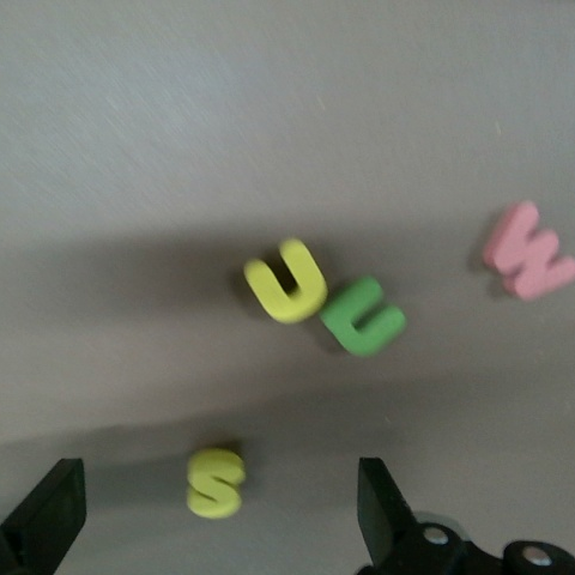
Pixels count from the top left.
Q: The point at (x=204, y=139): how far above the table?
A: It's 0.0 centimeters up.
